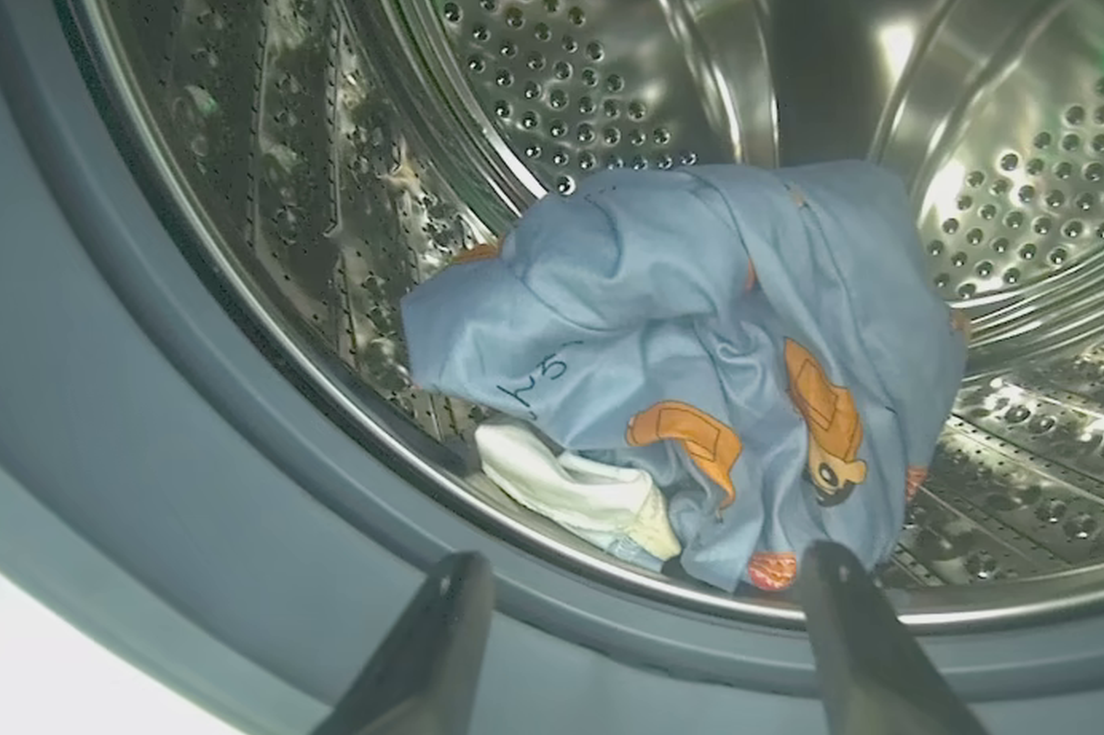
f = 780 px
How far should the jaws open to grab the clothes? Spell it out.
eleven centimetres
Measure longest side of the clothes. Spell it out.
sixteen centimetres
Let me know the depth of the clothes. Spell it out.
twenty centimetres
